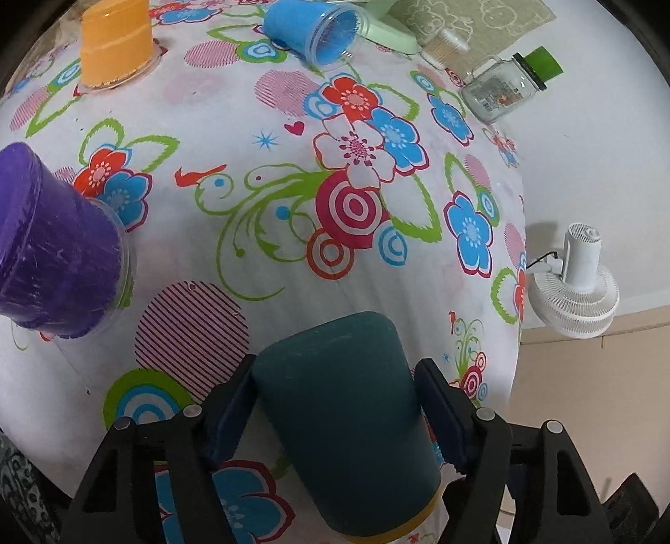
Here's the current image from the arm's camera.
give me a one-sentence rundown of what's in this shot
A black gripper is around a dark teal rounded object above a floral-patterned cloth, with purple, orange and blue cups and a green-lidded jar nearby and a white fan off to the side.
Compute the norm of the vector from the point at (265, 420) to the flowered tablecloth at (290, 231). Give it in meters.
approximately 0.105 m
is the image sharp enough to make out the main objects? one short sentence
Yes, the main objects are clear enough to make out, though the image is a little soft.
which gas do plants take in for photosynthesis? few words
Carbon dioxide
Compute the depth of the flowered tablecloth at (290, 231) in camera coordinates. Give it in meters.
approximately 0.147 m
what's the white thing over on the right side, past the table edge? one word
Fan
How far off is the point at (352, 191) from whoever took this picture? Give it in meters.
approximately 0.172 m
